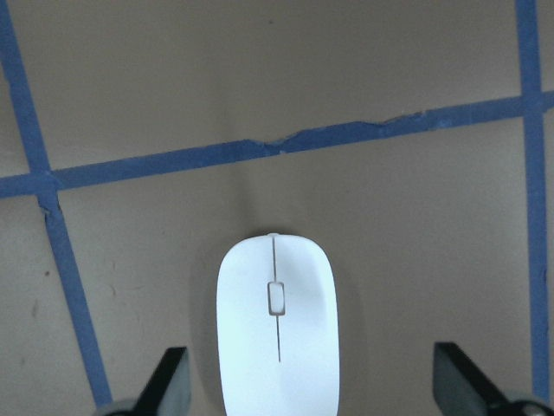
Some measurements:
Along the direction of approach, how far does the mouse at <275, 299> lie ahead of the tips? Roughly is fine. Approximately 1 inch
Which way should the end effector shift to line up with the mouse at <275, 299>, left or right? Left
